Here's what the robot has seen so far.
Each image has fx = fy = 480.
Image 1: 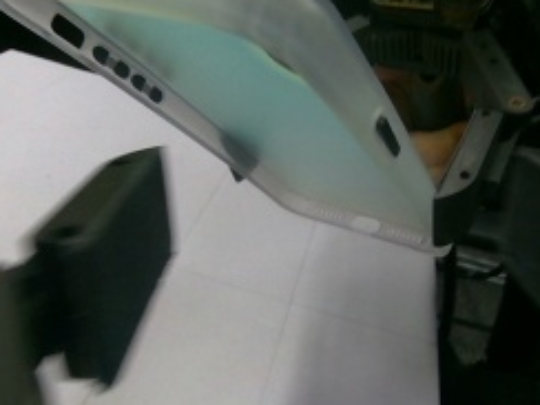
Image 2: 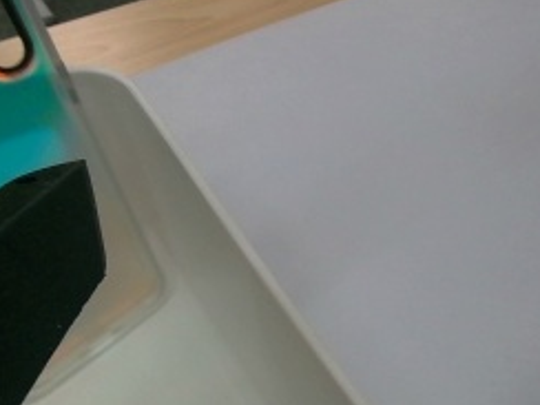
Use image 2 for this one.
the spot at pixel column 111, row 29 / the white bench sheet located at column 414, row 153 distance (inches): 9.6
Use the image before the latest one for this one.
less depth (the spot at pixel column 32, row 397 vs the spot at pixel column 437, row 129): spot at pixel column 32, row 397
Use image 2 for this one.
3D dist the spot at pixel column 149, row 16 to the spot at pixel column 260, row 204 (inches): 8.1
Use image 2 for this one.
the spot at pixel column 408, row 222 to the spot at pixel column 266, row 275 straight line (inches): 6.0
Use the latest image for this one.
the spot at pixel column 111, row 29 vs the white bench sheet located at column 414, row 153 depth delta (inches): 2.9
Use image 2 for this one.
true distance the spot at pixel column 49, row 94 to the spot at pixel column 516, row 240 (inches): 9.6
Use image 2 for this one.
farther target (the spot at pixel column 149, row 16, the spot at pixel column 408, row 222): spot at pixel column 149, row 16
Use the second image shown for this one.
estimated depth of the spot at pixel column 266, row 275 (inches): 5.4
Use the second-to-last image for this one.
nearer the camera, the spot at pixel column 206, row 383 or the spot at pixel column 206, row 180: spot at pixel column 206, row 383
